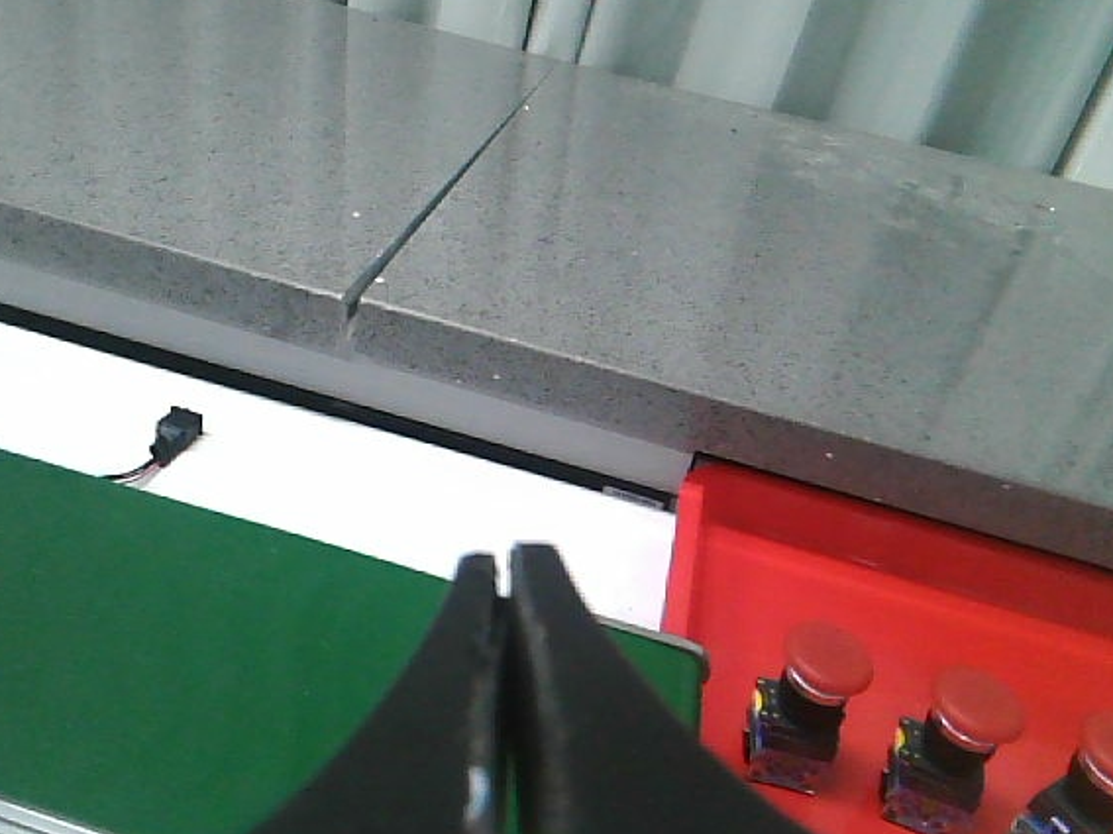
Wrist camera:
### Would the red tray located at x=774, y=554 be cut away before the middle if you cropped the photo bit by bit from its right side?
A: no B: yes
B

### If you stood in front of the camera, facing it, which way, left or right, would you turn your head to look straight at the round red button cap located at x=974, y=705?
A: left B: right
A

